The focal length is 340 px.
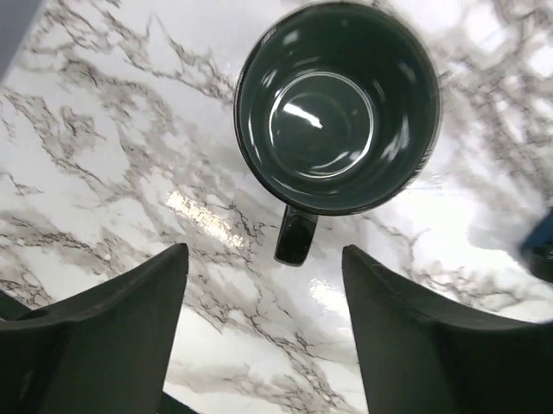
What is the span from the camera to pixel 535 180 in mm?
235

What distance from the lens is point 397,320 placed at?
0.258 feet

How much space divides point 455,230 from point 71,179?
0.280 meters

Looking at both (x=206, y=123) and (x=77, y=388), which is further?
(x=206, y=123)

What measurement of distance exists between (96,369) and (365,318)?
0.076 meters

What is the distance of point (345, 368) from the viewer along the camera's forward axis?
0.863 feet

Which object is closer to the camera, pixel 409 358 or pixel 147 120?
pixel 409 358

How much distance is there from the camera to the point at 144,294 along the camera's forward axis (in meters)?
0.100

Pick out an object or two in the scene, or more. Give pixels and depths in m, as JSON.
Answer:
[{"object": "black mug", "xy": [337, 103], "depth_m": 0.222}]

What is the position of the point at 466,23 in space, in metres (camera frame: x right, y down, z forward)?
(0.123, -0.123, 0.219)

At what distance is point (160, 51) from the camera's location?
22.7 centimetres

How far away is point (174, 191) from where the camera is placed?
0.796 feet

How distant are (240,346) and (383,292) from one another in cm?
19.8

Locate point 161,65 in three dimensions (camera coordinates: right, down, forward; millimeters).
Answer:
(-80, -99, 228)

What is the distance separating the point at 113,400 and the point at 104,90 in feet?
0.703

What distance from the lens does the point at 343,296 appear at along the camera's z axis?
0.253 meters

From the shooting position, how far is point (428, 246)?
0.245 m
